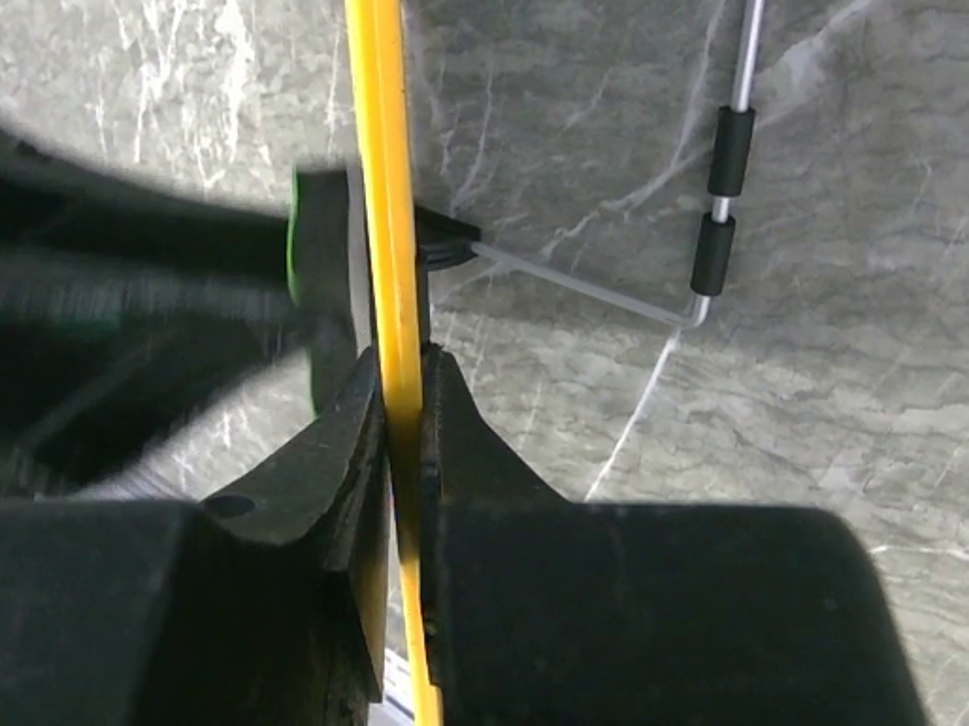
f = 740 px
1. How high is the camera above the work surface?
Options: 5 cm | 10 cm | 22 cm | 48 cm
22 cm
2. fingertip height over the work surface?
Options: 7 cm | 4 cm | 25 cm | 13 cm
13 cm
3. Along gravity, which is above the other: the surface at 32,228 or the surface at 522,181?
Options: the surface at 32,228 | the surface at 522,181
the surface at 32,228
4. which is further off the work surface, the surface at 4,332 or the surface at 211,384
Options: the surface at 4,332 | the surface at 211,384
the surface at 4,332
